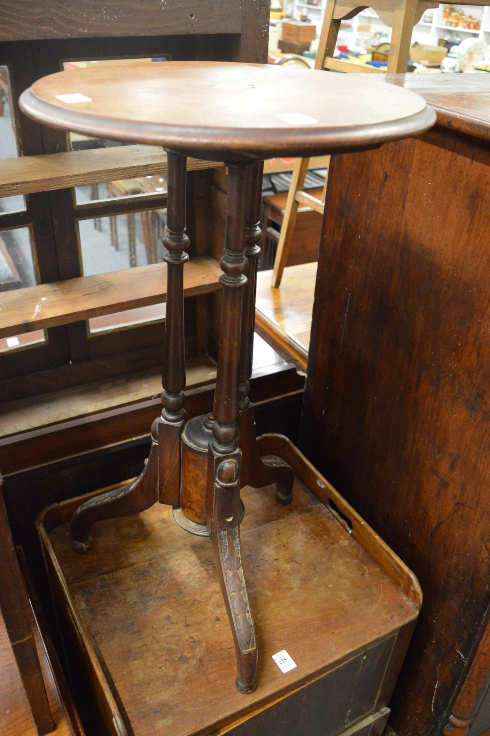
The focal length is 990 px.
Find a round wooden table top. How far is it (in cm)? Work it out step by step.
Location: (228, 108)
Endpoints: (22, 99), (434, 117)
Apparent span = √((434 − 22)² + (117 − 99)²) = 412 px
True span ≈ 44.8 cm
Depth = focal length × true span / apparent span = 990 × 44.8 / 412 = 107.7 cm
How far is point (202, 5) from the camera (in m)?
1.45
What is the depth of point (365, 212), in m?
1.49
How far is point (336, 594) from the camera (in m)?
1.52
